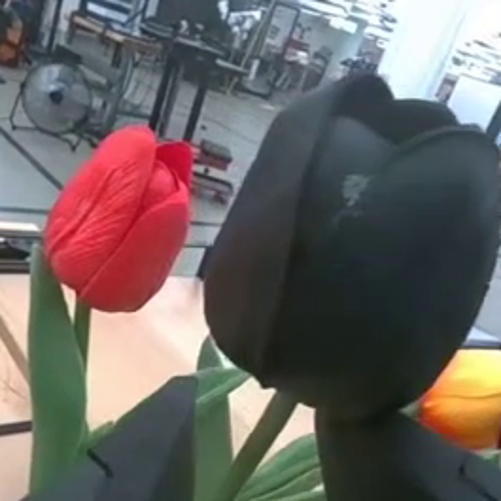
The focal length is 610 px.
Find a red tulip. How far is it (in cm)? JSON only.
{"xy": [118, 214], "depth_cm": 14.7}
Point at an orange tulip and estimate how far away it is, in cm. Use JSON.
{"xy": [484, 377], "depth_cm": 18.2}
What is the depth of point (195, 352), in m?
0.427
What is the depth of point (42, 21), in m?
4.670
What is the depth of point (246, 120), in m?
4.862
